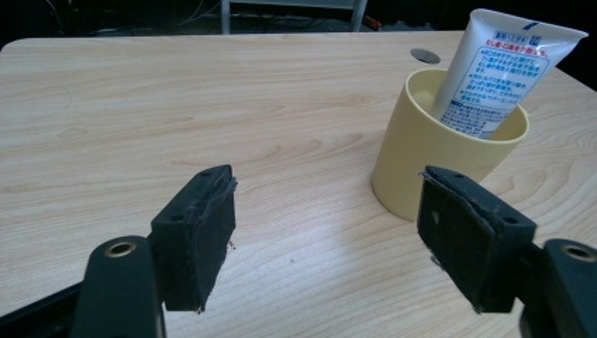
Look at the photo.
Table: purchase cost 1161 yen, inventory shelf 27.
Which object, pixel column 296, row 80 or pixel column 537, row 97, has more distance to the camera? Pixel column 537, row 97 is further.
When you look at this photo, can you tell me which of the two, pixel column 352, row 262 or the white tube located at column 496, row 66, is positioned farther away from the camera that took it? Pixel column 352, row 262 is farther.
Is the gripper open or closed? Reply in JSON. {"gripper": "open"}
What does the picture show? A black two-fingered gripper is over a light wooden table, near a yellow cup with a white tube standing in it.
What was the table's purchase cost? The table's purchase cost was 1161 yen.
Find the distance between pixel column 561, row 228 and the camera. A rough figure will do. 280 mm or so.
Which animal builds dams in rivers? The beaver
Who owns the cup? I can't tell from the photo who owns the cup.
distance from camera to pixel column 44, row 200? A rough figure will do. The depth is 223 mm.
